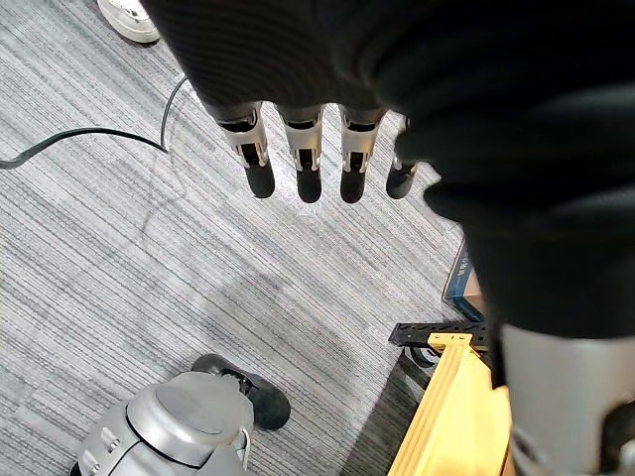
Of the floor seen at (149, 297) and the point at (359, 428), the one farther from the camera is the point at (359, 428).
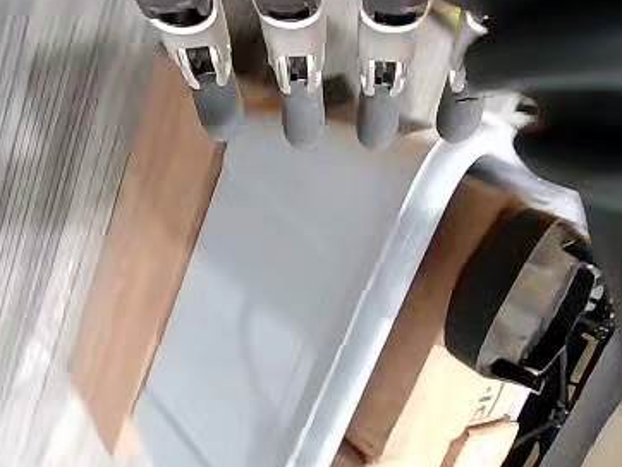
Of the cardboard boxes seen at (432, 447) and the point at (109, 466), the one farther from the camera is the point at (109, 466).
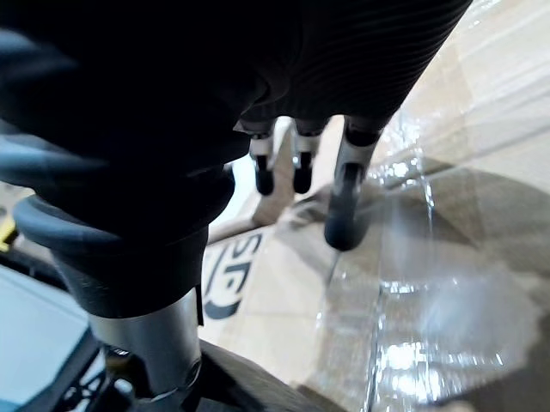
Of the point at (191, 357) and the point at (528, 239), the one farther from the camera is the point at (528, 239).
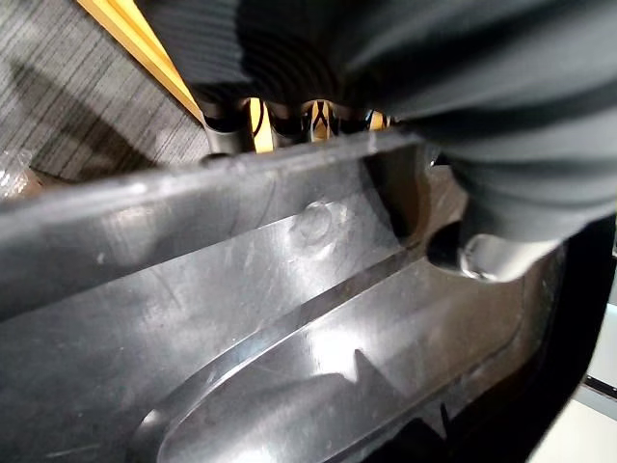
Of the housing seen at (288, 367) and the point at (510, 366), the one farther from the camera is the point at (510, 366).
